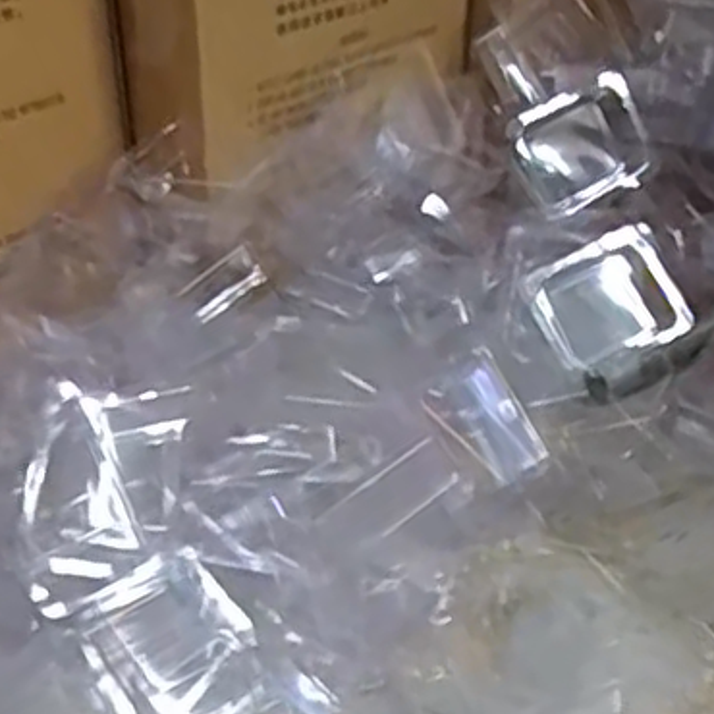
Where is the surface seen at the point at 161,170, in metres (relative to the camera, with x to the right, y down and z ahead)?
(-0.123, -0.117, 0.682)

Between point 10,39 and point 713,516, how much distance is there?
1.573ft

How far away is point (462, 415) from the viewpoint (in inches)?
24.24

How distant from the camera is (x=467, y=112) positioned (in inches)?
29.34

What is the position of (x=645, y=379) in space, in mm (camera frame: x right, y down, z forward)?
(176, 13, 672)

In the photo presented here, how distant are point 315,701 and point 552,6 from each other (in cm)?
57.7

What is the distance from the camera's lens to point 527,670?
48.3cm

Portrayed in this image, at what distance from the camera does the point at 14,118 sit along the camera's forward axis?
659mm

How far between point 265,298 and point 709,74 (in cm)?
37.8

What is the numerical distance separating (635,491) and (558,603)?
0.09 m

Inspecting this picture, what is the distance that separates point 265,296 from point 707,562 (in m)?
0.29

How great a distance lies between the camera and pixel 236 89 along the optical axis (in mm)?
700

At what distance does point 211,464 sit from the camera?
56.1 centimetres

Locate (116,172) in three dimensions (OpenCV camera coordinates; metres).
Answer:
(-0.150, -0.115, 0.678)

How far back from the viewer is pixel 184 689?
46.1 cm

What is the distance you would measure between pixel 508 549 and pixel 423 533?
0.154 ft

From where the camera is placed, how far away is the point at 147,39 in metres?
0.68

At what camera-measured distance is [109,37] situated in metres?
0.68
